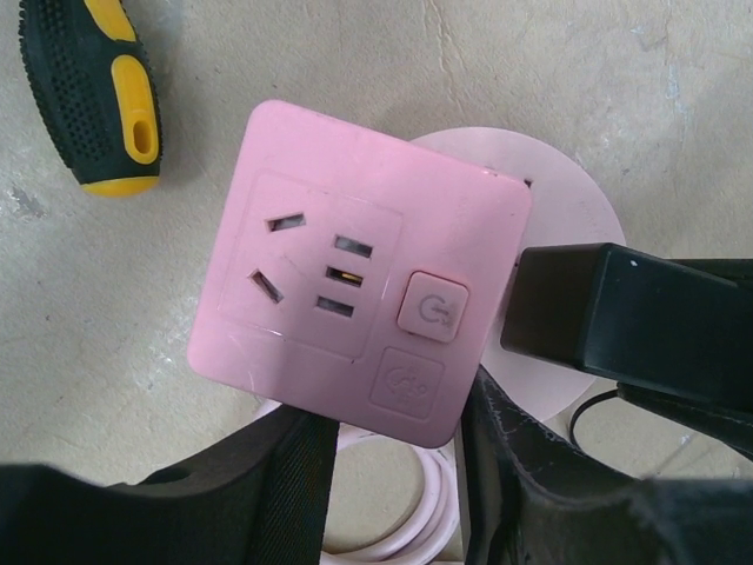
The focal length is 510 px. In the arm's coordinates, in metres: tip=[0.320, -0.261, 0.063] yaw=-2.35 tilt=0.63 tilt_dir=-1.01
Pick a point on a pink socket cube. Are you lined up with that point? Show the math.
Pink socket cube: at (372, 228)
Spot straight below the gripper: (403, 369)
Gap right in the picture ≈ -0.012 m
Gap up in the picture ≈ 0.046 m
Picture right, in the arm's axes = (cos(yaw), sin(yaw)) = (cos(-2.35), sin(-2.35)) = (-0.703, -0.711)
Picture up, in the arm's axes = (-sin(yaw), cos(yaw)) = (0.711, -0.703)
Move = gap right · picture right + gap up · picture up = -0.012 · (-0.703, -0.711) + 0.046 · (0.711, -0.703) = (0.041, -0.024) m
Target = tip + move = (0.320, -0.261) + (0.041, -0.024) = (0.361, -0.285) m
Distance to move = √(0.041² + (-0.024)²) = 0.048 m
Lined up (within 0.02 m)? 0.048 ≥ 0.02, so no
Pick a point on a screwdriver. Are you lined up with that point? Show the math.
Screwdriver: at (80, 46)
Spot straight below the gripper: (403, 369)
Gap right in the picture ≈ -0.082 m
Gap up in the picture ≈ 0.087 m
Picture right, in the arm's axes = (cos(yaw), sin(yaw)) = (cos(-2.35), sin(-2.35)) = (-0.703, -0.711)
Picture up, in the arm's axes = (-sin(yaw), cos(yaw)) = (0.711, -0.703)
Move = gap right · picture right + gap up · picture up = -0.082 · (-0.703, -0.711) + 0.087 · (0.711, -0.703) = (0.120, -0.003) m
Target = tip + move = (0.320, -0.261) + (0.120, -0.003) = (0.440, -0.264) m
Distance to move = √(0.120² + (-0.003)²) = 0.120 m
Lined up (within 0.02 m)? 0.120 ≥ 0.02, so no
